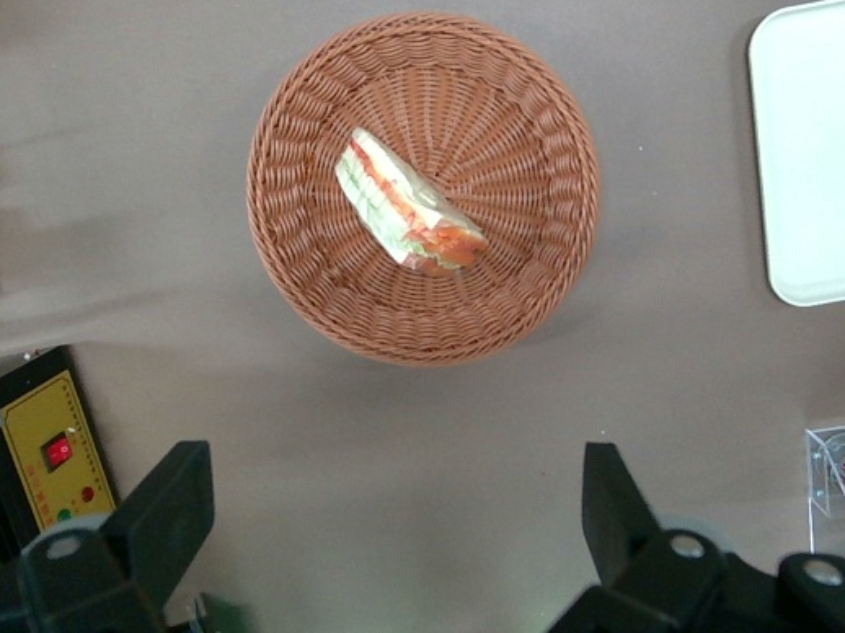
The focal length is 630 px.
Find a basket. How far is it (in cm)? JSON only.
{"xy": [442, 87], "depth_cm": 55.4}
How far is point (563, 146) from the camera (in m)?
0.532
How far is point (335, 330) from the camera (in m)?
0.549
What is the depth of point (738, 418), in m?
0.614
